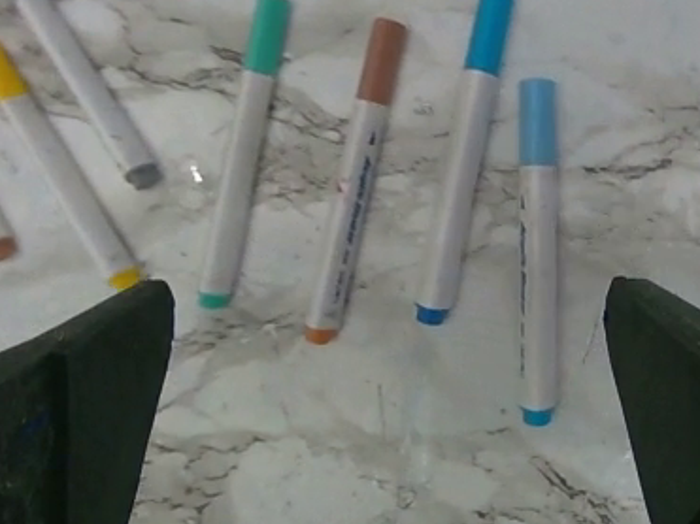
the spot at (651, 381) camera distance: 4.8 in
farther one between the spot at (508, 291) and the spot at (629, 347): the spot at (508, 291)
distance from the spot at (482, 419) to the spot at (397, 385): 1.3 in
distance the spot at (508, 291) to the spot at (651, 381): 5.9 in
